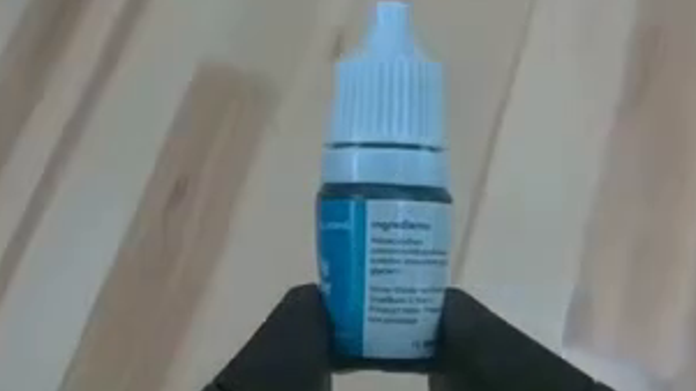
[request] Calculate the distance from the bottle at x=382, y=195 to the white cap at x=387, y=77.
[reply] Around 1.7 centimeters, point to point.
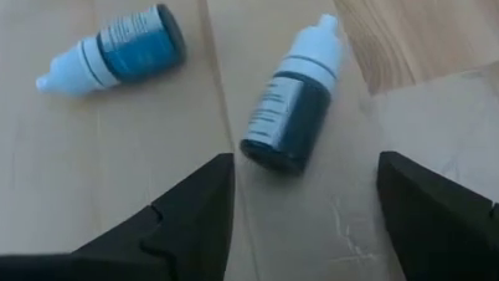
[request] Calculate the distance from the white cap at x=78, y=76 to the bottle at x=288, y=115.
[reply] Around 6.7 centimeters, point to point.
